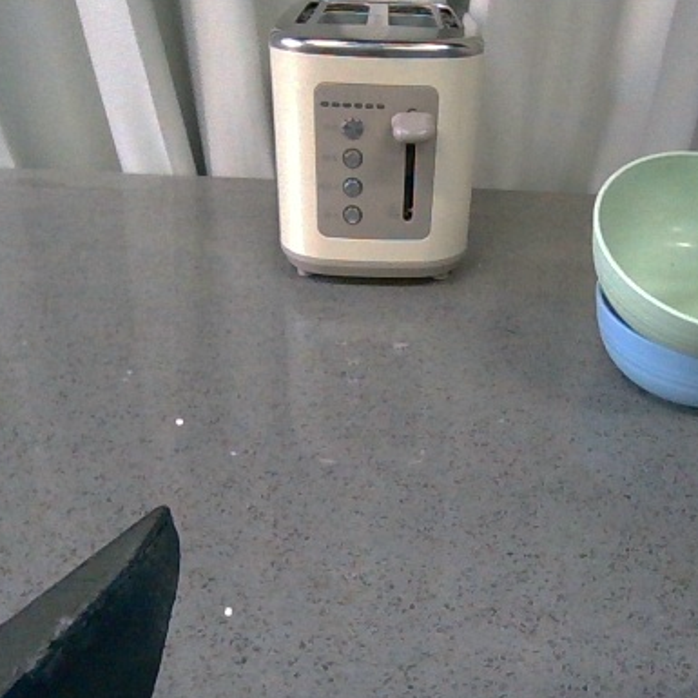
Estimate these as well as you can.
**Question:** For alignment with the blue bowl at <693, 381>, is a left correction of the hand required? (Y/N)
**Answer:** N

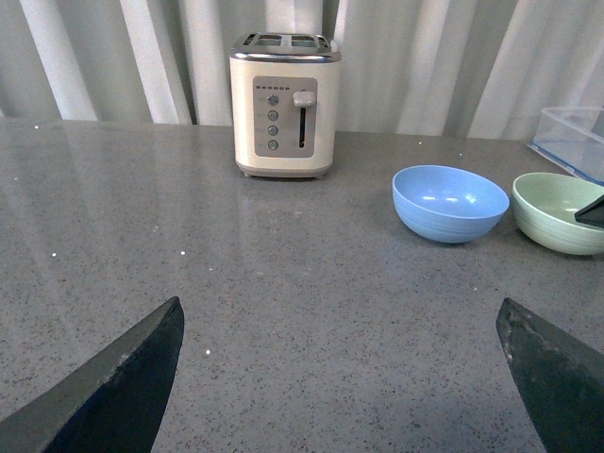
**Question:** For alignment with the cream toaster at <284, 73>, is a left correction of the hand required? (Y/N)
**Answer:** Y

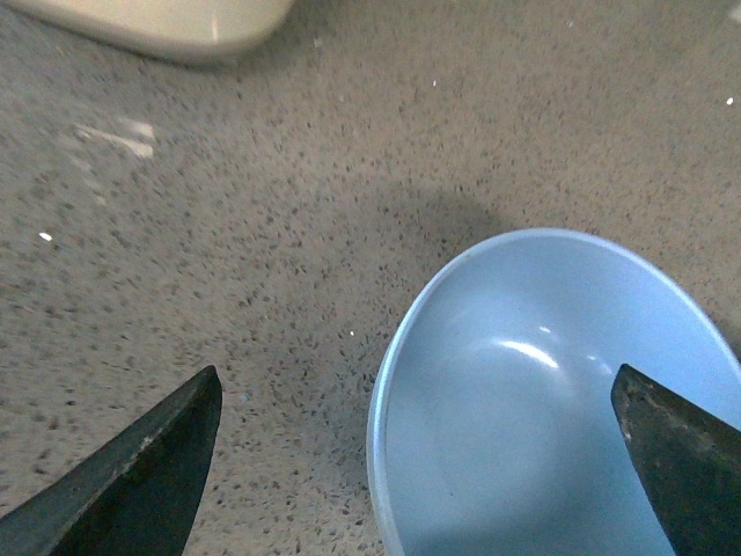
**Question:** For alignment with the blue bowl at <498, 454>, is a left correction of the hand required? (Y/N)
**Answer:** N

